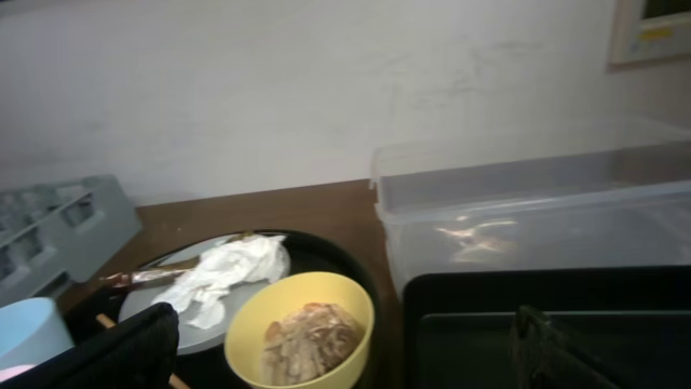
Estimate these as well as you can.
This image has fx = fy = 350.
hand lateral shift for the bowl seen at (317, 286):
Left by 25 mm.
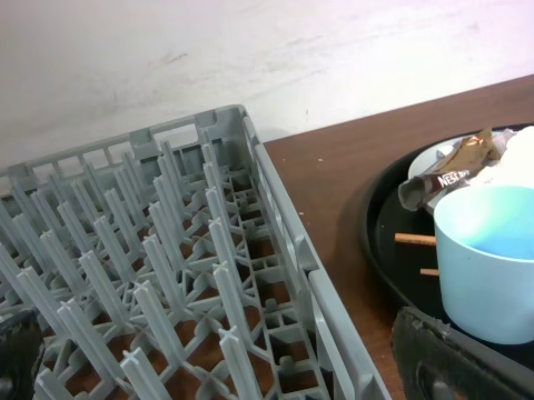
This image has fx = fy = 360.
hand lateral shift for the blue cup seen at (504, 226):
Right by 191 mm.
